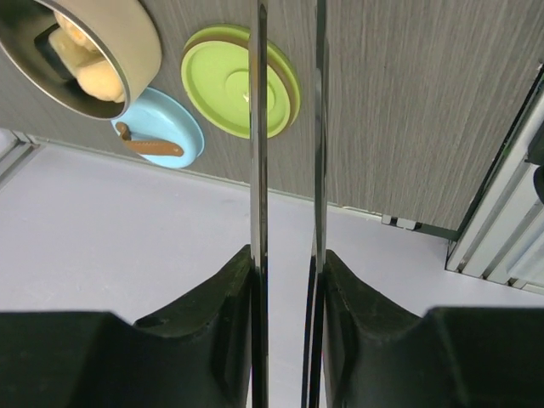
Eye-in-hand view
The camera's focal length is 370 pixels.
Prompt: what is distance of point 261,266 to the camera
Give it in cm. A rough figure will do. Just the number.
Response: 12

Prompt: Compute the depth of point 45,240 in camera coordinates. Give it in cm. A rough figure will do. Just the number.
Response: 57

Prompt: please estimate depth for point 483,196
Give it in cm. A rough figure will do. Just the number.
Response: 34

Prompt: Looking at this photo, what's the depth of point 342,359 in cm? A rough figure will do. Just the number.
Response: 7

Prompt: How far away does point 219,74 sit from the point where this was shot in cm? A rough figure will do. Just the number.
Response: 33

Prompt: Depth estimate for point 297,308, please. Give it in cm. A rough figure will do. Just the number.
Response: 46

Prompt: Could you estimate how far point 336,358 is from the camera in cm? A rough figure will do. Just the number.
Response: 8

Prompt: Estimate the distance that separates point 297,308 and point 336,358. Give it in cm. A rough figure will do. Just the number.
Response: 39

